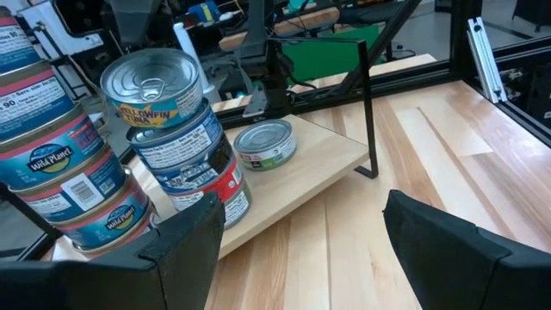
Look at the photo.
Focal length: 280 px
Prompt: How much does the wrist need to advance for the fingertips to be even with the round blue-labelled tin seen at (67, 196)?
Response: 10.9 centimetres.

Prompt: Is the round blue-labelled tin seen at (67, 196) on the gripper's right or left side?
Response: Left.

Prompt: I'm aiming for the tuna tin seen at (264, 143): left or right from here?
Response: Left.

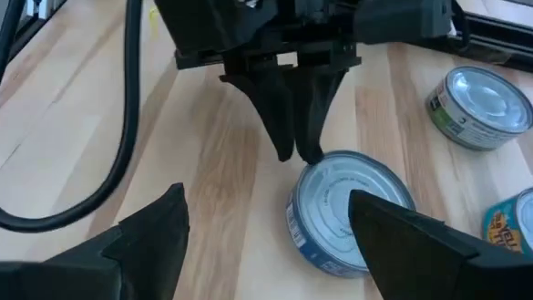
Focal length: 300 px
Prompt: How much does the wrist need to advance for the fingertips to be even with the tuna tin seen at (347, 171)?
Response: 9.7 centimetres.

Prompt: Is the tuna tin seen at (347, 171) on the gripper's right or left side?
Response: Right.

